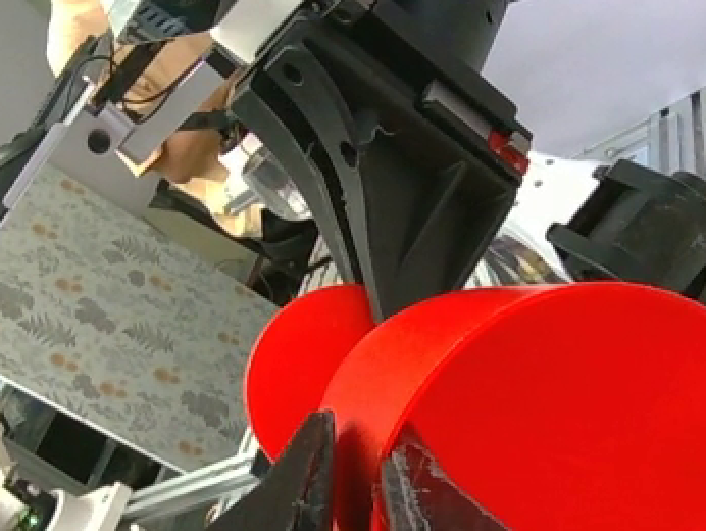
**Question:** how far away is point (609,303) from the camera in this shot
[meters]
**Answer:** 0.133 meters

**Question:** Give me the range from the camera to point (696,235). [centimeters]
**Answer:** 44.2 centimeters

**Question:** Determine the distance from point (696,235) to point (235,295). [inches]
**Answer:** 92.1 inches

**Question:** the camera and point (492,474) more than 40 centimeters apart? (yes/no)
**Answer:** no

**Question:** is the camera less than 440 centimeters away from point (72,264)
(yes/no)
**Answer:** yes

